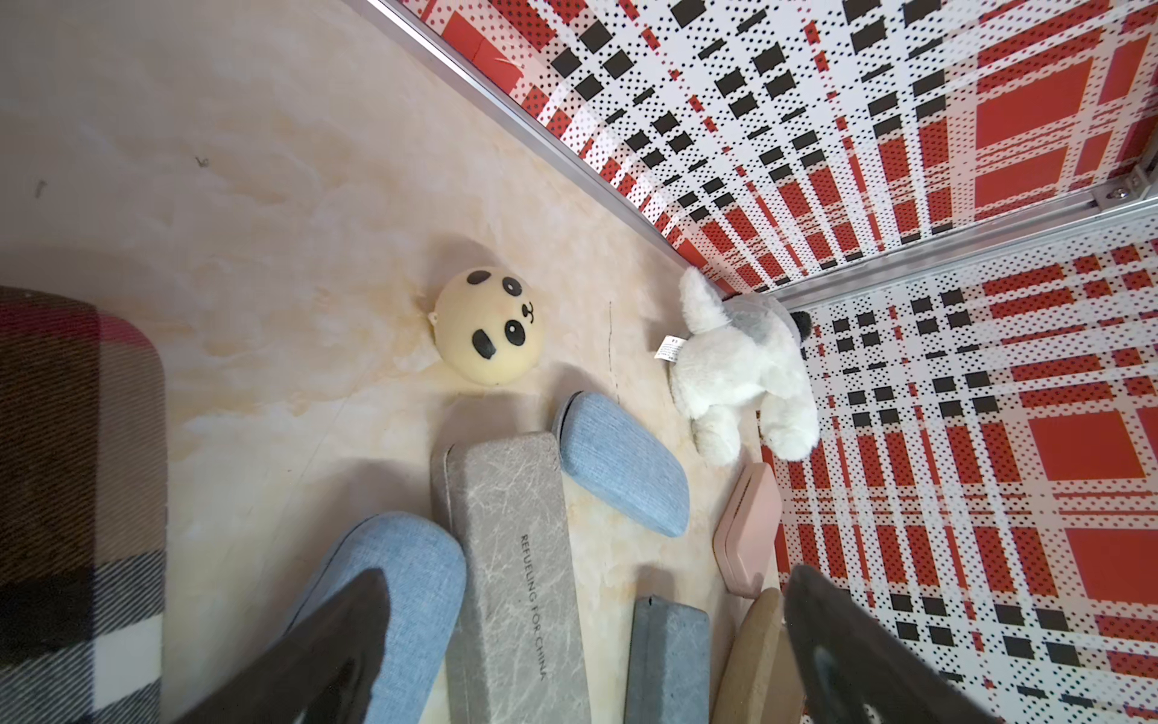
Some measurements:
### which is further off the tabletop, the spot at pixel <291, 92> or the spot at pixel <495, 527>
The spot at pixel <495, 527>

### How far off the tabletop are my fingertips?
~14 centimeters

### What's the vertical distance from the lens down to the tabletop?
~21 centimeters

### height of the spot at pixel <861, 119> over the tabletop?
~22 centimeters

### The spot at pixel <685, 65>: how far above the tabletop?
~11 centimeters

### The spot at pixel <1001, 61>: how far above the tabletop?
~32 centimeters

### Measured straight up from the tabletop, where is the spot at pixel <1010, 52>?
~32 centimeters

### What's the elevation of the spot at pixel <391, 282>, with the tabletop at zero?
~0 centimeters

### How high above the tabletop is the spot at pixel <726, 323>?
~8 centimeters

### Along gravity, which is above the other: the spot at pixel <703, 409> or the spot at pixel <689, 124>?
The spot at pixel <689, 124>

